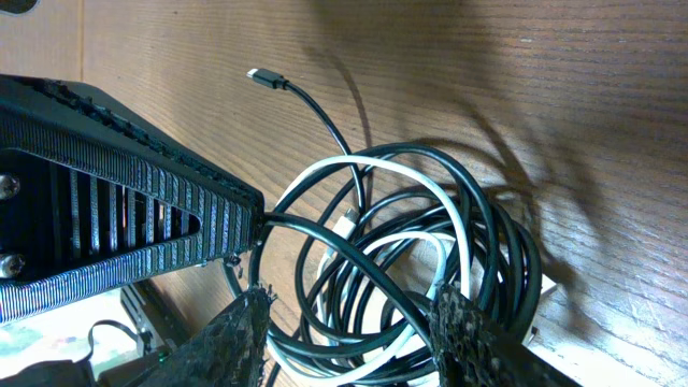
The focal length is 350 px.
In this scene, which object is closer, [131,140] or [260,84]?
[131,140]

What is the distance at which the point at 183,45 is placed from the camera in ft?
1.210

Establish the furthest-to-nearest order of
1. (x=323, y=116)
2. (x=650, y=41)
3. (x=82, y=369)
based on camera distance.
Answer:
(x=82, y=369), (x=323, y=116), (x=650, y=41)

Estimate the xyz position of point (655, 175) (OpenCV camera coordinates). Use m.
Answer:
(0.110, -0.006, 0.121)

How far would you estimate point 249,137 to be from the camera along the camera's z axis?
0.292 meters

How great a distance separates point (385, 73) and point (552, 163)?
99mm

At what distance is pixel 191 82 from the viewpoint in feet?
1.182

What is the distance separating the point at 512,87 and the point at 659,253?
0.270 feet

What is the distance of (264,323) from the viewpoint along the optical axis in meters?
0.089

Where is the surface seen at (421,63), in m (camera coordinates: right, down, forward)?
(0.042, -0.066, 0.180)

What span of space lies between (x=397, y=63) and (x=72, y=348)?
1.050 metres

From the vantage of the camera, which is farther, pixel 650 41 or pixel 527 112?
pixel 527 112

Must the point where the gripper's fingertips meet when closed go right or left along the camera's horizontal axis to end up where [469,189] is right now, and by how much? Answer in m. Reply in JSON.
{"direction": "right", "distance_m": 0.054}

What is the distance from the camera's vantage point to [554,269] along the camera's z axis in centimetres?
14.4

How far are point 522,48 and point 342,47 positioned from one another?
107 millimetres

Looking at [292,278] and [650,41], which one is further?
[292,278]

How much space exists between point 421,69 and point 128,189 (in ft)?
0.480

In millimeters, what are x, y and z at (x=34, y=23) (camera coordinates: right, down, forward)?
(-537, -297, 608)

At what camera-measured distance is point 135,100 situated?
47.8cm

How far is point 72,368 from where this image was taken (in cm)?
33.4

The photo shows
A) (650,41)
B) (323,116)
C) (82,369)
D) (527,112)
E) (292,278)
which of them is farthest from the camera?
(82,369)

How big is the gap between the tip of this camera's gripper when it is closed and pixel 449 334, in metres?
0.031

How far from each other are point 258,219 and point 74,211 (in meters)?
0.048

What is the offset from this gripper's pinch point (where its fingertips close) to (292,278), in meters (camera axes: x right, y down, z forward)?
(-0.036, 0.031, 0.170)

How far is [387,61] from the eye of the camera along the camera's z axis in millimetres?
195

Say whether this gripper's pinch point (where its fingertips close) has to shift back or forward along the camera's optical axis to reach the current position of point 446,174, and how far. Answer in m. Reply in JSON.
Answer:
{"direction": "forward", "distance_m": 0.080}

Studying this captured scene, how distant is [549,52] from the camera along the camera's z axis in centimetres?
14.1
